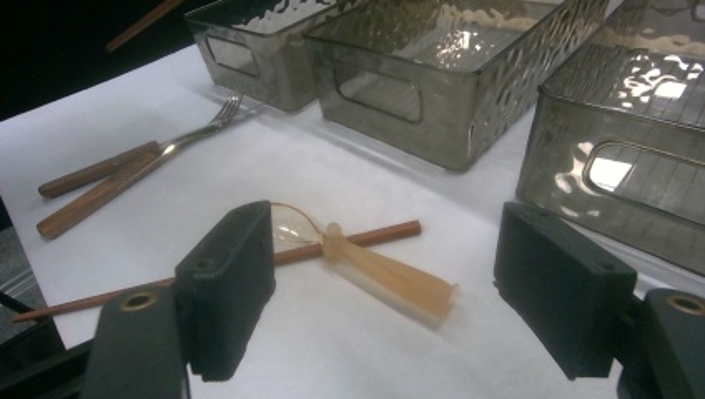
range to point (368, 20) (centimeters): 34.3
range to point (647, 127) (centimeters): 15.5
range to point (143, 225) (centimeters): 26.5
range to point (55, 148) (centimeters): 36.4
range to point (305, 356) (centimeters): 18.2
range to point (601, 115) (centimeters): 16.6
